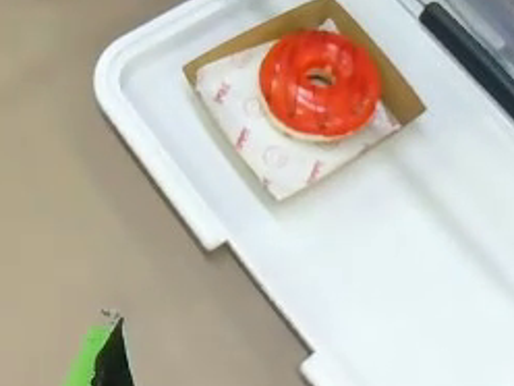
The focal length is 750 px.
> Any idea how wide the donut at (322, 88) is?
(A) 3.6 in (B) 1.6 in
A
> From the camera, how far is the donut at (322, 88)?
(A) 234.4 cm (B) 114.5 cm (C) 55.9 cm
C
